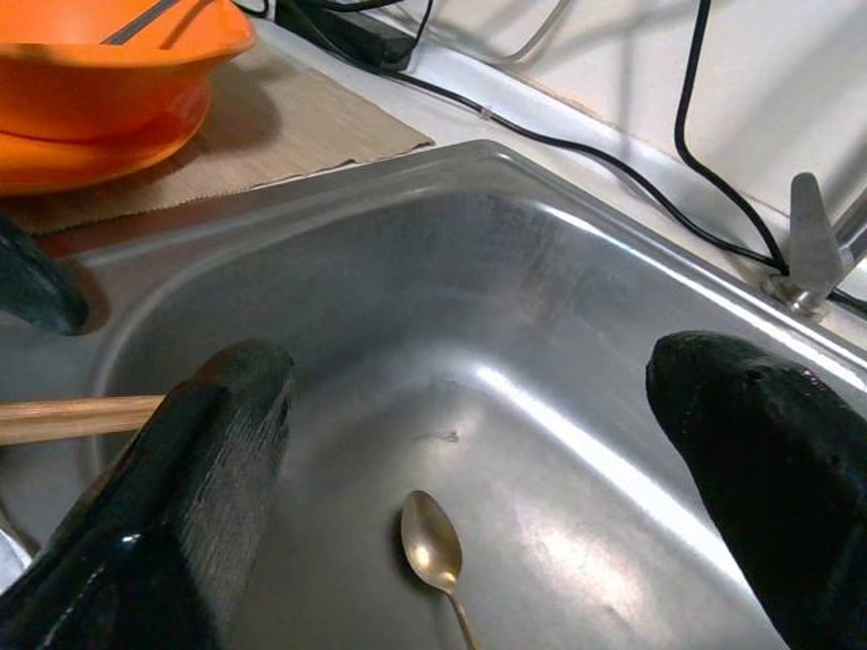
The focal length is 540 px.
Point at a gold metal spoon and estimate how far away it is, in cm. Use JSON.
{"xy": [431, 549], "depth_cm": 35.8}
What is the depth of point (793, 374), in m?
0.073
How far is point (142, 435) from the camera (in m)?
0.067
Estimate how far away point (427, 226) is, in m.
0.386
